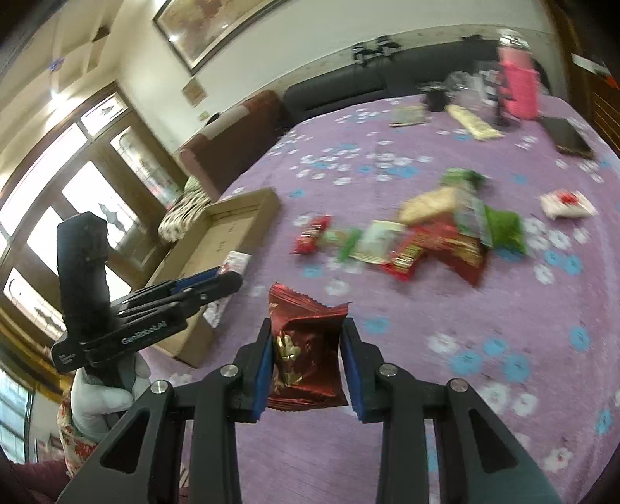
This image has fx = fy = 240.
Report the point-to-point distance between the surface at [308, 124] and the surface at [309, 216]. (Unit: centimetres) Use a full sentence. The real-world distance between the surface at [308, 124] and the surface at [309, 216] is approximately 51.3cm.
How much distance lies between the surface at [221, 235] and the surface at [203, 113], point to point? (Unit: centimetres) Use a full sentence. The vector from the surface at [221, 235] to the surface at [203, 113] has a length of 253.9cm.
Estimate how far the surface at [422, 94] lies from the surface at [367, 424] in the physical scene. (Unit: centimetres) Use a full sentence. A string stretched from the surface at [367, 424] to the surface at [422, 94] would measure 71.9cm.
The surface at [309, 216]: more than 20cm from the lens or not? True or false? true
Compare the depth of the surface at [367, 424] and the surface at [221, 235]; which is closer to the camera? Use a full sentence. Weighing the surface at [367, 424] against the surface at [221, 235] for camera distance, the nearer is the surface at [367, 424].
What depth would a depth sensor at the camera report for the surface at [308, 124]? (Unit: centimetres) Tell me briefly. The camera is separated from the surface at [308, 124] by 68.1cm.
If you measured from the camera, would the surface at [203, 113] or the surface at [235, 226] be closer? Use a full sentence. The surface at [203, 113] and the surface at [235, 226] differ in depth, and the closer of them is the surface at [235, 226].
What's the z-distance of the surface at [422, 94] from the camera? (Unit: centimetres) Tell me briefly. Measured from the camera, the surface at [422, 94] is 47.7cm away.
